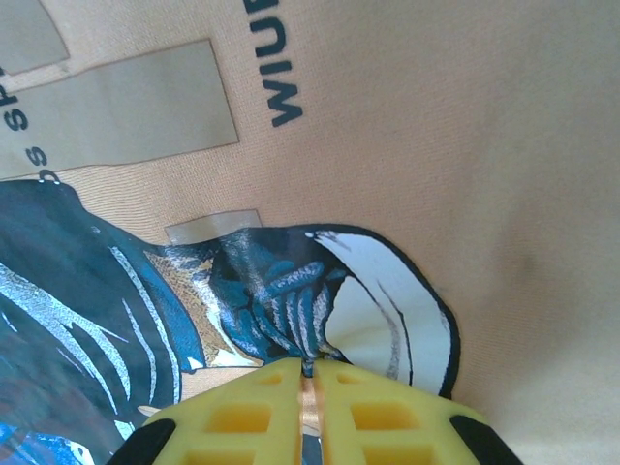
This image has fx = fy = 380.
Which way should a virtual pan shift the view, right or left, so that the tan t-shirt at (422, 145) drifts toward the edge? Left
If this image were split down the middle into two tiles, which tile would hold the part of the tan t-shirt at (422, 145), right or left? Right
